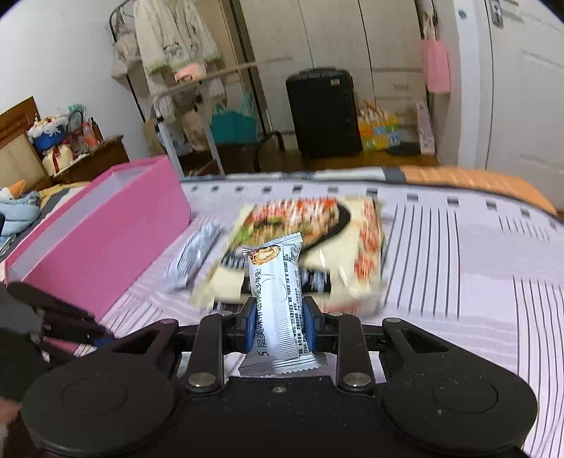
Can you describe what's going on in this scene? A black gripper is holding up a narrow silvery packet over a white table, where a larger cream and brown packet and another small packet lie near a pink box. Behind the table there are clothes on a rack, a black suitcase and pale cupboards. Another dark device with part of a hand beside it shows at the left edge.
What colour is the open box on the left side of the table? The open box on the left is pink.
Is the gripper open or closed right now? The gripper looks closed, or nearly so, with its jaws around a silvery packet.
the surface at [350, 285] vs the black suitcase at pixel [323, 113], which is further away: black suitcase at pixel [323, 113]
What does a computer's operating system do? It manages the hardware and runs programs.
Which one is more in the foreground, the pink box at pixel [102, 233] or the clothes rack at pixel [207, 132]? pink box
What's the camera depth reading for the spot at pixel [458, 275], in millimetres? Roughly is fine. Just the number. 197
